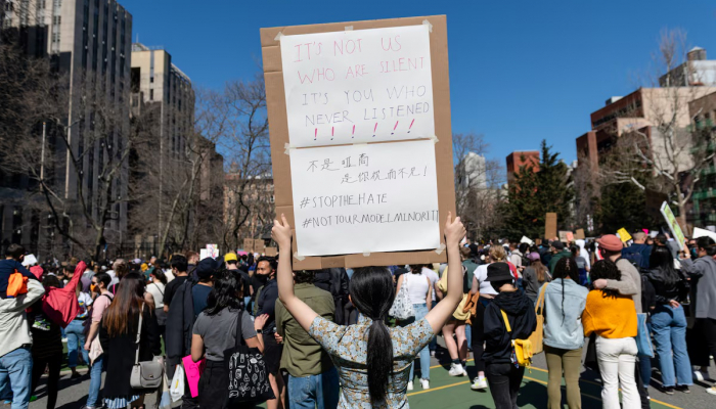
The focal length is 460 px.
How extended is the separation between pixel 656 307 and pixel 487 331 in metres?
3.73

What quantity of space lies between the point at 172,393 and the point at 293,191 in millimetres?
3606

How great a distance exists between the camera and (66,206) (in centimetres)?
2852

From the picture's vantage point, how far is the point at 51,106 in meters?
23.9

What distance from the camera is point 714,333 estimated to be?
264 inches

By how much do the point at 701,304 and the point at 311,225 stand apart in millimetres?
6892

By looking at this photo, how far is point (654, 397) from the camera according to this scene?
6359 millimetres

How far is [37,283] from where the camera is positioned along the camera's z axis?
17.4 ft

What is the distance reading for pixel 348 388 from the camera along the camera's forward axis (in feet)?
7.68

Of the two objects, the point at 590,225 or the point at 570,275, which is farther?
the point at 590,225

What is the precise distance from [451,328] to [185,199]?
25048mm

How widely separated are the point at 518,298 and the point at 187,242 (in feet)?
111

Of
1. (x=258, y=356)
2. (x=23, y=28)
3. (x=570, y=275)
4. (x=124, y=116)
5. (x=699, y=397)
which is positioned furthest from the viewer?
(x=23, y=28)

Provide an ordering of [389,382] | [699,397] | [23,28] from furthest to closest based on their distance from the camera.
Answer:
[23,28]
[699,397]
[389,382]

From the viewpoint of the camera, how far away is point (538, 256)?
930 cm

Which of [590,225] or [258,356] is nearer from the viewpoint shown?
[258,356]

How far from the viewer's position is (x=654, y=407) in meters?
5.96

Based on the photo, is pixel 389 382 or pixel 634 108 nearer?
pixel 389 382

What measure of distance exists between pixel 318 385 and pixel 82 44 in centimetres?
7637

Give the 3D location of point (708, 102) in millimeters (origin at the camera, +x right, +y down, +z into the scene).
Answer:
(31311, -9096, 41156)

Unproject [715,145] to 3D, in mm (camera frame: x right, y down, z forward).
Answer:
(30568, -5029, 39375)

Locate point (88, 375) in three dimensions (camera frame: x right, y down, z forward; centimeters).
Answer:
(-502, 319, 857)

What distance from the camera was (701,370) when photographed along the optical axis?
741 cm
